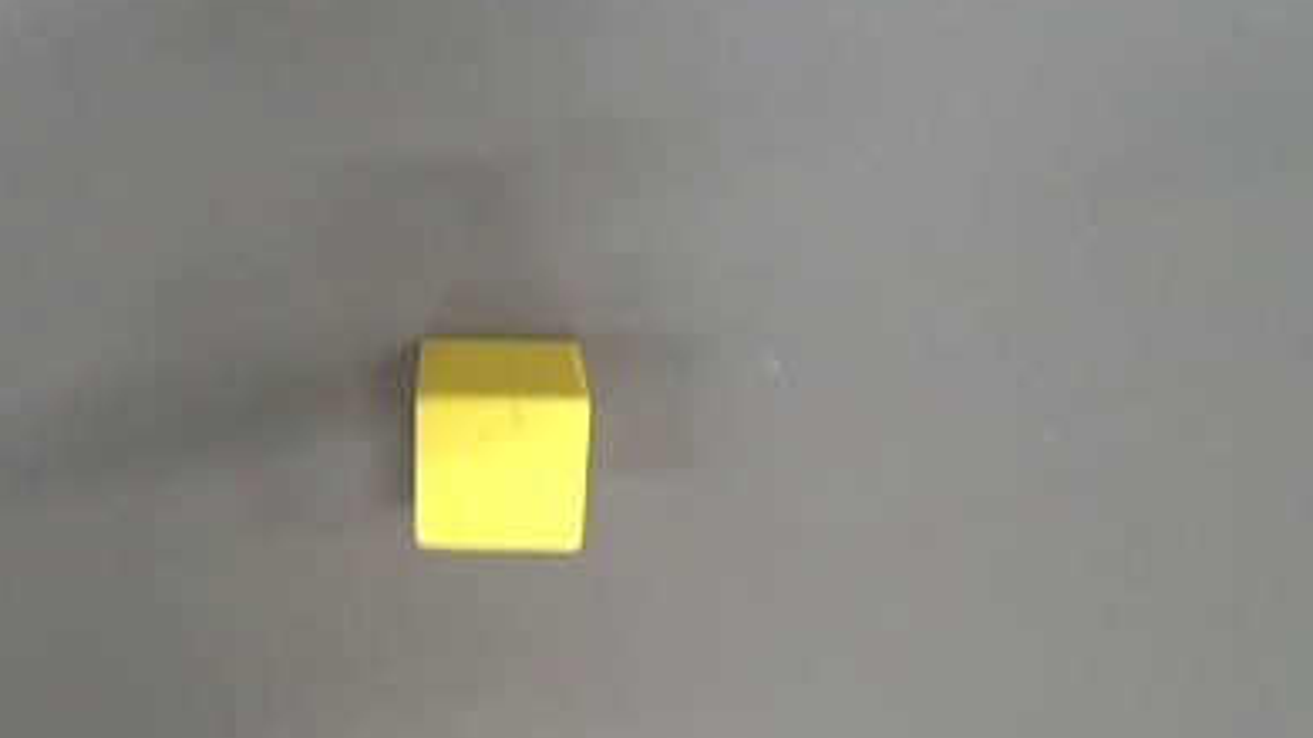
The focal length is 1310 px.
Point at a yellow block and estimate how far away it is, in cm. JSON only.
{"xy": [503, 402], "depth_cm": 37.9}
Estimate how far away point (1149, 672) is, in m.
0.47
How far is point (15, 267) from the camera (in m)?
0.41
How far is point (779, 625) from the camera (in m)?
0.46
